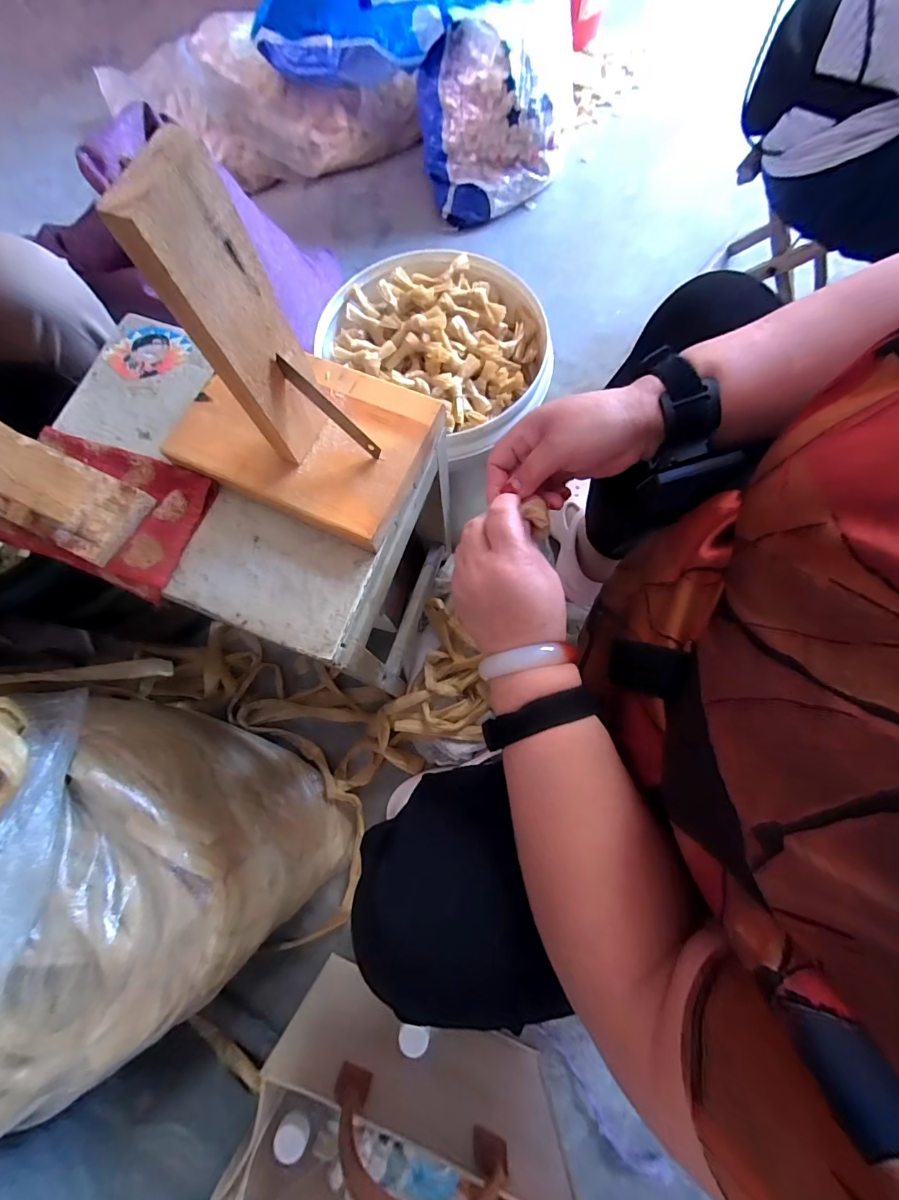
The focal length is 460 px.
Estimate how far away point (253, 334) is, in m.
0.234
